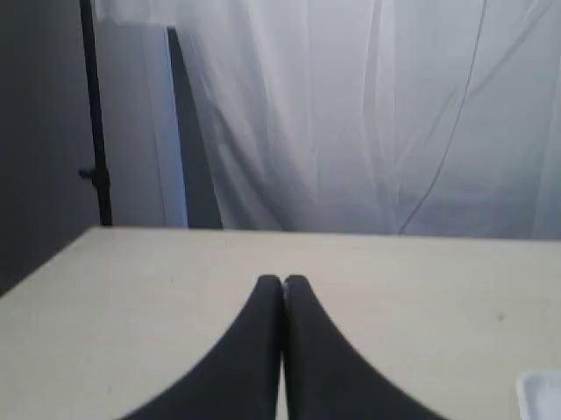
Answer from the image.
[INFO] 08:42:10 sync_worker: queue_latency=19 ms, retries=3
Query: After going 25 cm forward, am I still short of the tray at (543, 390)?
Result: No
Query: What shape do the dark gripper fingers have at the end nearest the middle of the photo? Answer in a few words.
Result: Tapered, narrowing to tips
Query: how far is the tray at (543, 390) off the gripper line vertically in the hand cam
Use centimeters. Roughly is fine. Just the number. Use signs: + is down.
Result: 23
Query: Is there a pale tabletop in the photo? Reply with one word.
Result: Yes
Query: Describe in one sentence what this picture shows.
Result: A mostly bare, pale table is seen past two dark gripper fingers, with a light grey sheet hanging behind it, a black pole at the left and part of a white object at the lower right.
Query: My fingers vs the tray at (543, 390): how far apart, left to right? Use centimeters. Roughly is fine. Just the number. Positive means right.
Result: 23
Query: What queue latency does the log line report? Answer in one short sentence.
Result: The queue latency is 19 ms.
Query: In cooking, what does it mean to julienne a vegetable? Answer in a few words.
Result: Cut it into thin matchsticks
